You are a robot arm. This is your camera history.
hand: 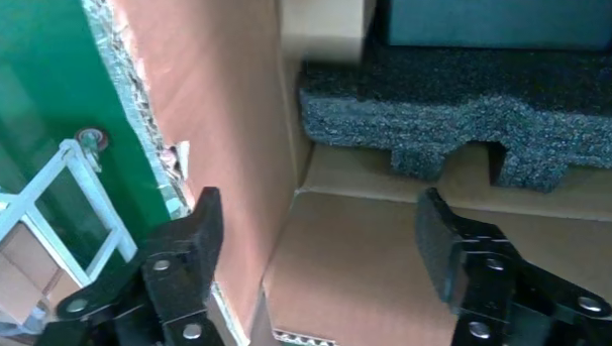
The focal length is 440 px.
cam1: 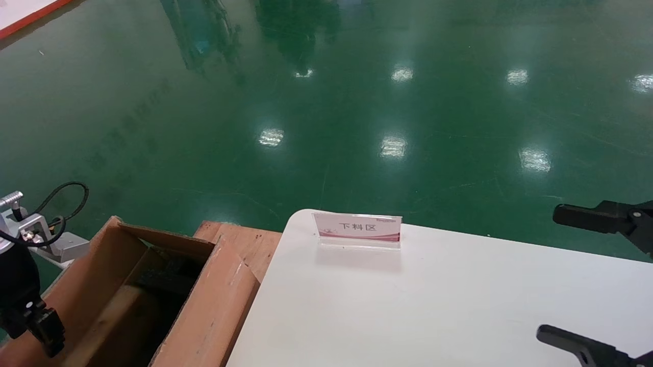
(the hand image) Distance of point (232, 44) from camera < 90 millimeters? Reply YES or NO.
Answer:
NO.
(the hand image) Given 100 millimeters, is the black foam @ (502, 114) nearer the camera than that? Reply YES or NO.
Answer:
NO.
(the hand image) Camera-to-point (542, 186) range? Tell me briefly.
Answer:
I'd say 332 millimeters.
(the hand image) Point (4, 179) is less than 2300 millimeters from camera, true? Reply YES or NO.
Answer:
YES.
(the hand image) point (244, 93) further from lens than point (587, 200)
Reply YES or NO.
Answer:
NO.
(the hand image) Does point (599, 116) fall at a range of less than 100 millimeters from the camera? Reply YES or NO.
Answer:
NO.
